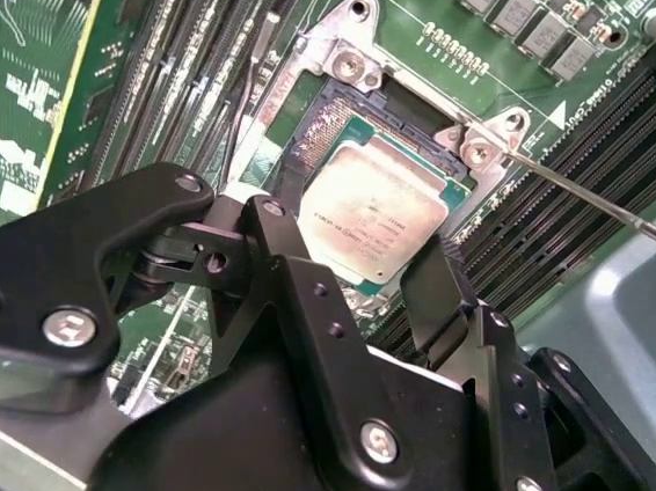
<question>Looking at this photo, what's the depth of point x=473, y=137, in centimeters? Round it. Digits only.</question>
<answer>13</answer>
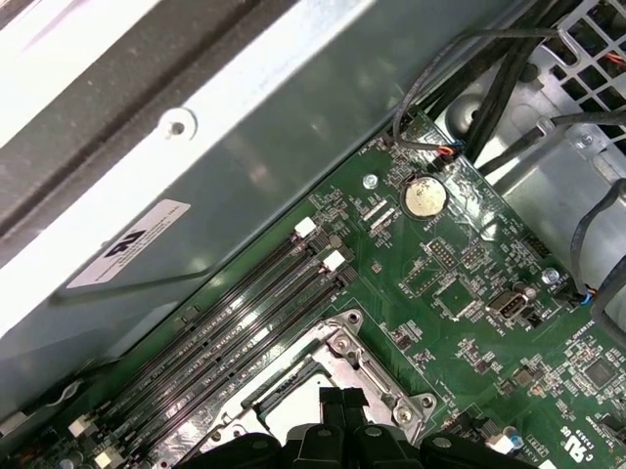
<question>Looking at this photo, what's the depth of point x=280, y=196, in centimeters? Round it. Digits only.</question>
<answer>17</answer>
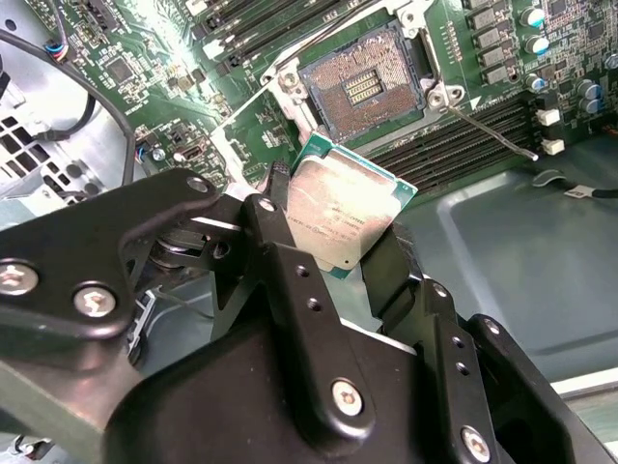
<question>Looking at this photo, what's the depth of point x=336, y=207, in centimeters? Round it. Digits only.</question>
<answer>15</answer>
